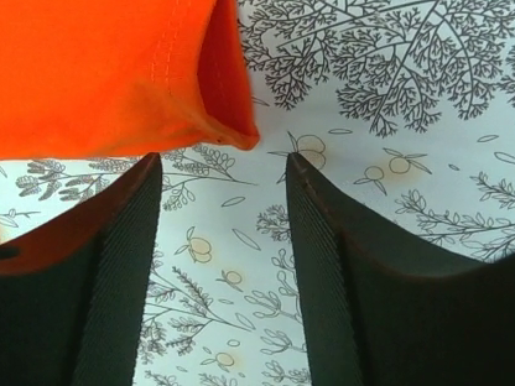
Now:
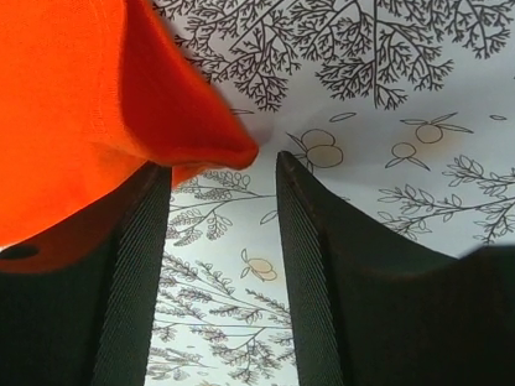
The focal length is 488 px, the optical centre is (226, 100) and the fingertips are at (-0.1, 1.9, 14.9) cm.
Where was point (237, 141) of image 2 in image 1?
[247, 126]
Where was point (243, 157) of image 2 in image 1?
[243, 140]
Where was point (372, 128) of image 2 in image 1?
[358, 147]
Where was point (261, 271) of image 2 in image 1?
[198, 252]
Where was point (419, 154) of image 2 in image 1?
[384, 179]
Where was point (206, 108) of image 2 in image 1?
[238, 89]
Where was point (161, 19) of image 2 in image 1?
[234, 1]
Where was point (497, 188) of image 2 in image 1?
[429, 223]
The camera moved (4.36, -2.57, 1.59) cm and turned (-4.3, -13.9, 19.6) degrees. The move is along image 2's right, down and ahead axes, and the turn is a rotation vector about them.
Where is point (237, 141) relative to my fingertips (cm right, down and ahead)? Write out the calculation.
Same point in image 1: (247, 126)
Lens distortion: small
Without the rotation = (247, 126) rotated by (4.3, 13.9, -19.6) degrees = (369, 61)
Disparity in x = 369 - 237 = 132 px
Pixels from centre = 369 - 226 = 143 px
Depth = (focal length * move right - pixels from centre * move ahead) / disparity = (488 * 4.36 - 143 * 1.59) / 132 = (2127.68 - 227.37) / 132 = 1900.31 / 132 = 14.4 cm
Right of the camera = (x - centre x) * depth / focal length = (237 - 226) * 14.4 / 488 = 0.3 cm
Down from the camera = (y - centre y) * depth / focal length = (141 - 100) * 14.4 / 488 = 1.2 cm
Offset = (right, down, depth) - fingertips = (0.3, 1.2, 14.4) - (-0.1, 1.9, 14.9) = (0.4, -0.7, -0.5) cm
Between the fingers? yes
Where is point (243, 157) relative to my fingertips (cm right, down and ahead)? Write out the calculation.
Same point in image 1: (243, 140)
Lens distortion: small
Without the rotation = (243, 140) rotated by (4.3, 13.9, -19.6) degrees = (369, 76)
Disparity in x = 369 - 243 = 126 px
Pixels from centre = 369 - 226 = 143 px
Depth = (focal length * move right - pixels from centre * move ahead) / disparity = (488 * 4.36 - 143 * 1.59) / 126 = (2127.68 - 227.37) / 126 = 1900.31 / 126 = 15.1 cm
Right of the camera = (x - centre x) * depth / focal length = (243 - 226) * 15.1 / 488 = 0.5 cm
Down from the camera = (y - centre y) * depth / focal length = (157 - 100) * 15.1 / 488 = 1.8 cm
Offset = (right, down, depth) - fingertips = (0.5, 1.8, 15.1) - (-0.1, 1.9, 14.9) = (0.6, -0.1, 0.2) cm
Between the fingers? yes
